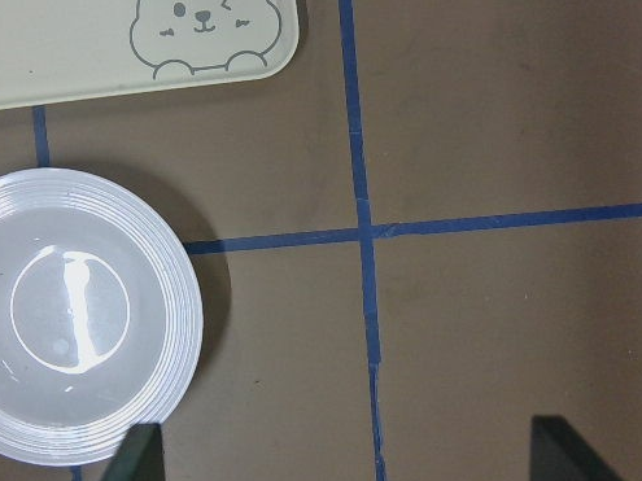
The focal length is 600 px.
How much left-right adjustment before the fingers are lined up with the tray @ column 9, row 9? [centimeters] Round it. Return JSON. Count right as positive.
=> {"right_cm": -24}
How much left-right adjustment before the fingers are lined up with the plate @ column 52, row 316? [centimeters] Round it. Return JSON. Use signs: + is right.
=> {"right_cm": -21}
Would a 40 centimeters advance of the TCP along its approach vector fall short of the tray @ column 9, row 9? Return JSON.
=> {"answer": false}
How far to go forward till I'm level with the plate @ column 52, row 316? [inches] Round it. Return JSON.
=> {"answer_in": 12}
